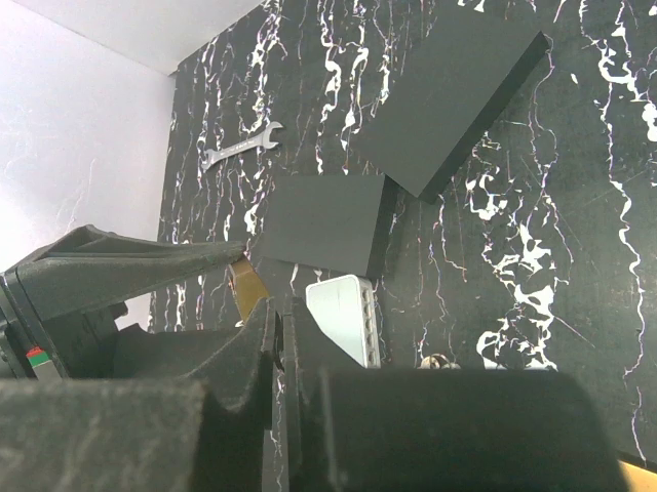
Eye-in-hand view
Q: How far is the white wall seen at column 5, row 103 from the spot at pixel column 213, row 151?
(A) 173 millimetres
(B) 337 millimetres
(C) 88 millimetres
A: (B)
Q: If I drew a straight line from the spot at pixel column 609, row 263 to the spot at pixel column 655, row 246, how long would it be?
(A) 58 millimetres
(B) 6 millimetres
(C) 28 millimetres
(D) 13 millimetres
A: (C)
Q: Kindly provide the distance between the spot at pixel column 61, row 356 and the spot at pixel column 549, row 250.
(A) 178 millimetres
(B) 331 millimetres
A: (B)
Q: Guess how far the white wall seen at column 5, row 103 is from the lens.
(A) 1133 millimetres
(B) 654 millimetres
A: (B)
Q: What is the distance between the camera and the spot at pixel column 645, row 104?
(A) 330 millimetres
(B) 189 millimetres
A: (A)
